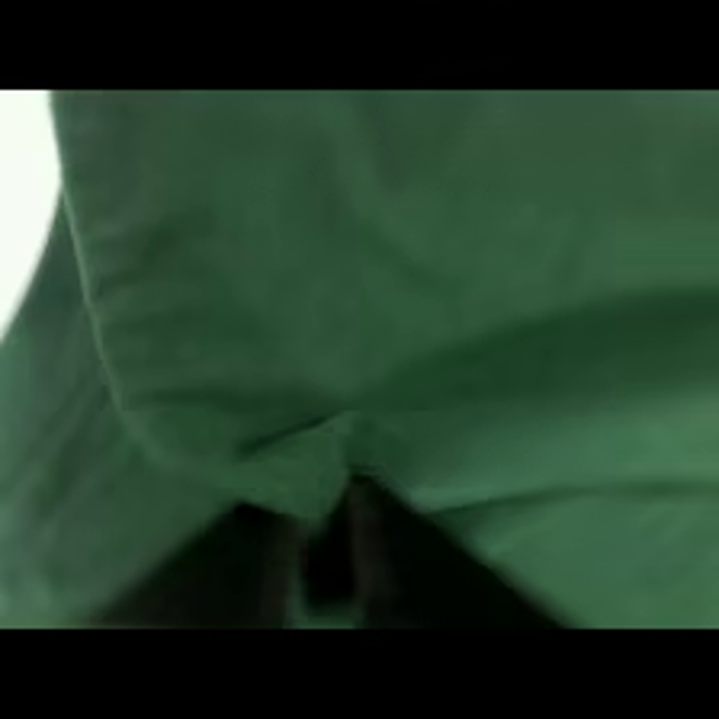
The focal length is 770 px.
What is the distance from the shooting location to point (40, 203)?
167 millimetres
